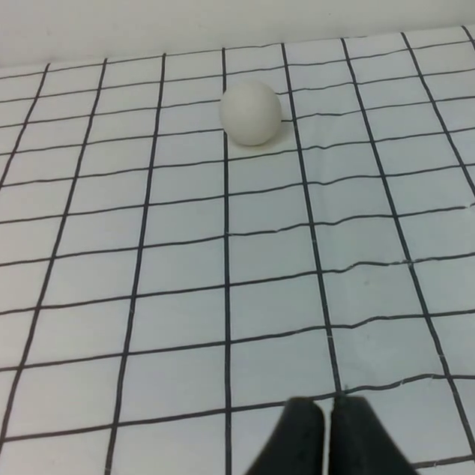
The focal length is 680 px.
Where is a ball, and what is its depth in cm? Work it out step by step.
Location: (250, 107)
Edges: (250, 80), (250, 145)
Span in pixels = 145 - 80 = 65 px
Physical span ≈ 4.0 cm
Depth = focal length * physical span / span in pixels = 680 * 4.0 / 65 = 41.8 cm
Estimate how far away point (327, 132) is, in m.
0.440
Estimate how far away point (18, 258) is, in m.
0.368
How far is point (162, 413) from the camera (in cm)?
28.6
